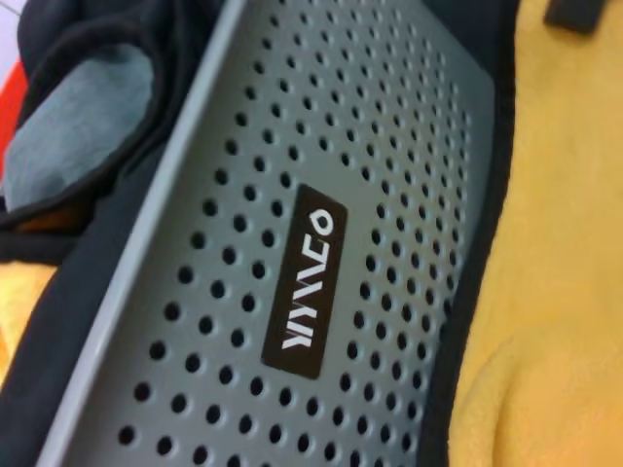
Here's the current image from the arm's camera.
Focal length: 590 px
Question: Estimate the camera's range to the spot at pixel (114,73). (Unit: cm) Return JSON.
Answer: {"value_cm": 21.4}

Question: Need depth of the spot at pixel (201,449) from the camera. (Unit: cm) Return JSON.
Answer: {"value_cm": 14.6}

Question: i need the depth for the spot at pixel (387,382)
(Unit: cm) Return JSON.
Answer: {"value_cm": 18.5}

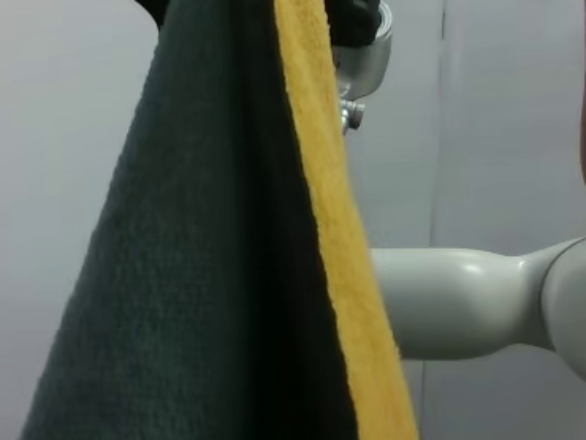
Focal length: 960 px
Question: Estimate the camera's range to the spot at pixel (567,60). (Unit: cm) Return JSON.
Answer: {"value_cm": 140.1}

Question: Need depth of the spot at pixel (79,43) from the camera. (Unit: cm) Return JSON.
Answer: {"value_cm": 83.8}

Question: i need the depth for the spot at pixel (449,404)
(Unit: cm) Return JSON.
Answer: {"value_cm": 122.6}

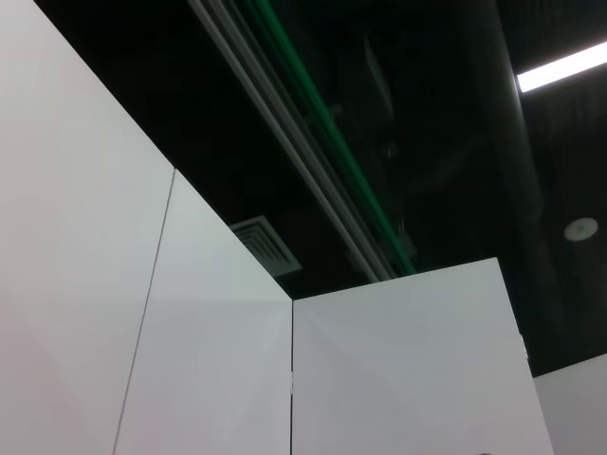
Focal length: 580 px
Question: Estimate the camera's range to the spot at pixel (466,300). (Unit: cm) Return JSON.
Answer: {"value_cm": 102.6}

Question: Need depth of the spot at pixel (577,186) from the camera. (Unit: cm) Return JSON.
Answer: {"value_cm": 325.9}

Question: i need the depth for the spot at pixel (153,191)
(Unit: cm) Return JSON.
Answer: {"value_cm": 79.3}

